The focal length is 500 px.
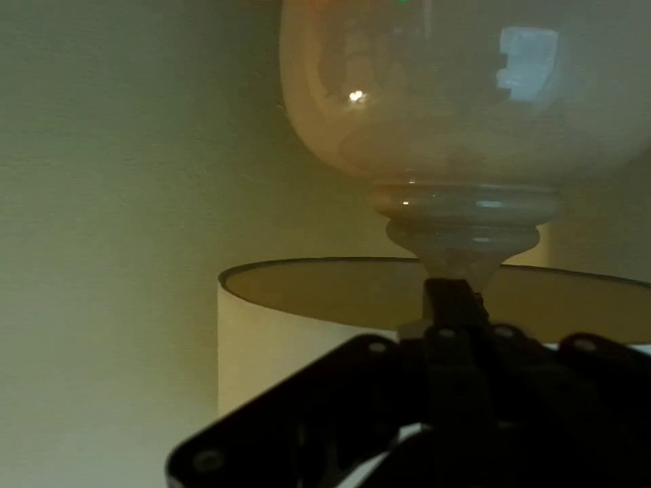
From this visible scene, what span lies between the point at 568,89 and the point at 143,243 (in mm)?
389

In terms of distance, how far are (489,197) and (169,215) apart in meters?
0.322

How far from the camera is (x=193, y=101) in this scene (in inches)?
17.72

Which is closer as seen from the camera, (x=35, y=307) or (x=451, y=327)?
(x=451, y=327)

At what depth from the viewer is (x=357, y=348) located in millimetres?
119

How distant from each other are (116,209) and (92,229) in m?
0.028

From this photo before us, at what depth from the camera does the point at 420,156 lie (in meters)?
0.241

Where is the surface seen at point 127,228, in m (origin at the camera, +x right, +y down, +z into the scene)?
(-0.181, -0.015, 0.474)

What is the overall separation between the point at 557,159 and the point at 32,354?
1.609 feet

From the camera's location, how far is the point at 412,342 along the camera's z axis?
131 millimetres

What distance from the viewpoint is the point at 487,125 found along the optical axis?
22.3cm

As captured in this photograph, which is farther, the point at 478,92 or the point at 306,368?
the point at 478,92

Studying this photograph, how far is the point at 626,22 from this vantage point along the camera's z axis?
20.3cm

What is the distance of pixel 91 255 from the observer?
476 mm

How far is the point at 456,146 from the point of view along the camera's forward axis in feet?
0.760

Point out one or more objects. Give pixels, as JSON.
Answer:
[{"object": "shade", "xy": [283, 352]}]

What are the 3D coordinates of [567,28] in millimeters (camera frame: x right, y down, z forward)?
(101, -90, 202)

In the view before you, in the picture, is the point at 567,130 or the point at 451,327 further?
the point at 567,130
